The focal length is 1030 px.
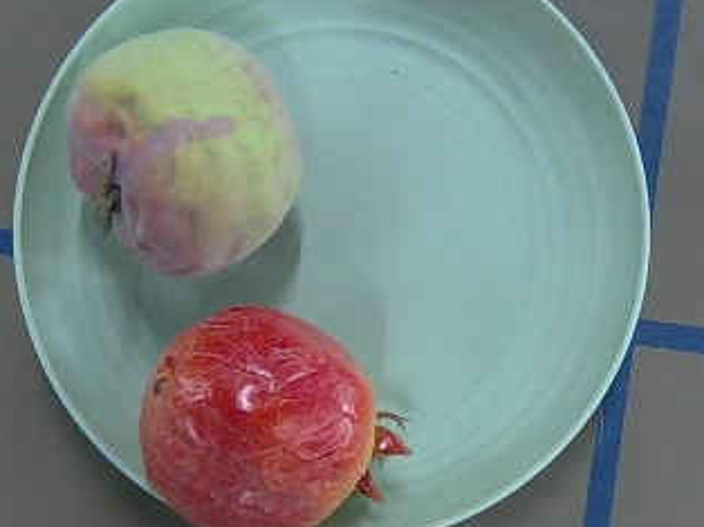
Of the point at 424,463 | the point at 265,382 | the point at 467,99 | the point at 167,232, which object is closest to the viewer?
the point at 265,382

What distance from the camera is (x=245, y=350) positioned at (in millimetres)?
330

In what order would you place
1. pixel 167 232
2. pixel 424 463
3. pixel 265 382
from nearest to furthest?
pixel 265 382
pixel 167 232
pixel 424 463

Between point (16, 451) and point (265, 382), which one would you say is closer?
point (265, 382)

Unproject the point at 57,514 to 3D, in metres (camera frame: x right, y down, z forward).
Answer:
(-0.113, 0.097, 0.400)

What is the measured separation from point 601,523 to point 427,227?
0.133 m

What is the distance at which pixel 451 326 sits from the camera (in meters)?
0.397

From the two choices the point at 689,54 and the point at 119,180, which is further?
the point at 689,54

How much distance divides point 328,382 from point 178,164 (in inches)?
3.29

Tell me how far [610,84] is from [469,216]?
0.071m

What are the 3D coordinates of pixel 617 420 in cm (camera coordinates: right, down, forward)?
(10.3, 6.1, 39.3)

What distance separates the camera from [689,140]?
1.334 feet

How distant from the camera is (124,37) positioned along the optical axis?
39.7cm

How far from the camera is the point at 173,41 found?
0.352m

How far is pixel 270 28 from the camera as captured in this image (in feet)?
1.351

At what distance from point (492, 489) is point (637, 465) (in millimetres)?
65

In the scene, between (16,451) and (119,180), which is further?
(16,451)

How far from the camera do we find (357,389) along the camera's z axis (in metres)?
0.342

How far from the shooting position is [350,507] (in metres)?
0.373

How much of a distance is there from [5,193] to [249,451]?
0.166 m

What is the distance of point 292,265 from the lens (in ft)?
1.326

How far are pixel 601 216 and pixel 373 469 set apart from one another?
129 millimetres

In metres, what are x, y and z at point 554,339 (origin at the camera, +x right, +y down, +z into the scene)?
(0.077, 0.029, 0.386)
